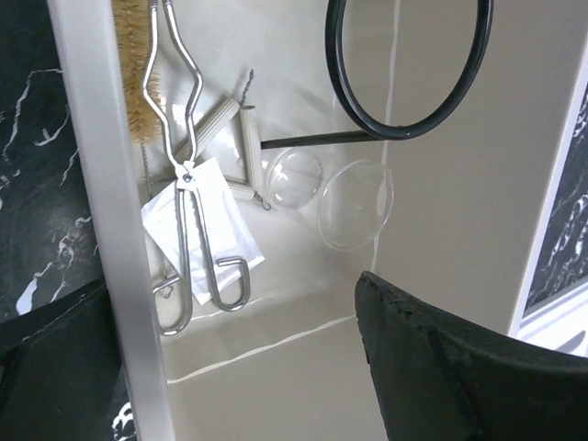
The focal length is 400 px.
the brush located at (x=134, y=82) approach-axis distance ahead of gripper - 117 millimeters
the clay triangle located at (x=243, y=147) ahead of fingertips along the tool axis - 123 millimeters
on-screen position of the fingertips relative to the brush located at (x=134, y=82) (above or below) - below
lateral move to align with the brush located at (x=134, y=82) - left 61 millimeters
